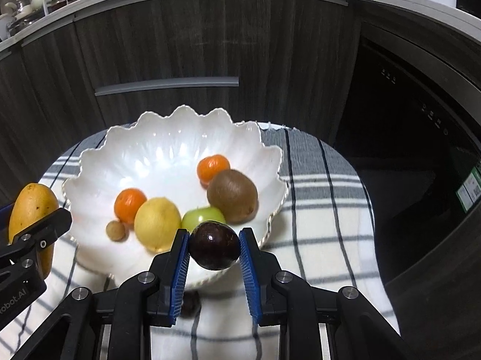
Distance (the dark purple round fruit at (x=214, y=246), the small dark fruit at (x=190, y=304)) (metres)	0.132
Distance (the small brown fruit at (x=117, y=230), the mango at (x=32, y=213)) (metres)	0.135
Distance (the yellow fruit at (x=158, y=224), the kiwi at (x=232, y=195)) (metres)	0.085
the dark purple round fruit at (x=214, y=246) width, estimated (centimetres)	2.5
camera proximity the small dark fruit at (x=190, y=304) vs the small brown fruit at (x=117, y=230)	small dark fruit
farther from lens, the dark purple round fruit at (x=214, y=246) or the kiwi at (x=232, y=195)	kiwi
